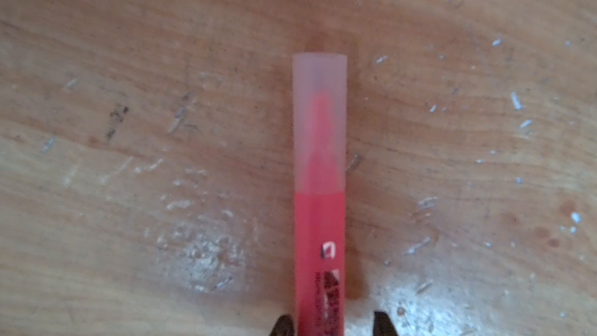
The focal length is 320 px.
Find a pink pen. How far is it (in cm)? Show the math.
Position in the image: (324, 321)
Endpoints: (295, 248), (343, 248)
Size in pixels = 343 − 295 = 48 px
Real size ≈ 1.4 cm
Depth = focal length × real size / size in pixels = 320 × 1.4 / 48 = 9.3 cm
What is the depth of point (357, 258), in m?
0.103
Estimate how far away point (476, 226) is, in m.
0.102
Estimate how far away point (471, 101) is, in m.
0.096
